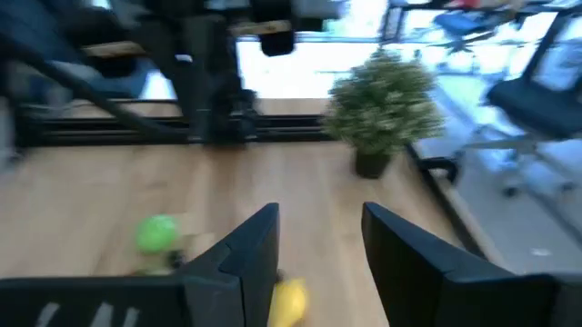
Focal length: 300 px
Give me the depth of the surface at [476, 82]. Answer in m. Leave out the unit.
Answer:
3.07
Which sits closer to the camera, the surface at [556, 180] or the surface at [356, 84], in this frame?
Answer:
surface at [356, 84]
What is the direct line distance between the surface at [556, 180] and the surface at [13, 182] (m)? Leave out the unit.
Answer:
2.66
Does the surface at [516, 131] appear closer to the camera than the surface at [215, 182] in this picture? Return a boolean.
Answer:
False
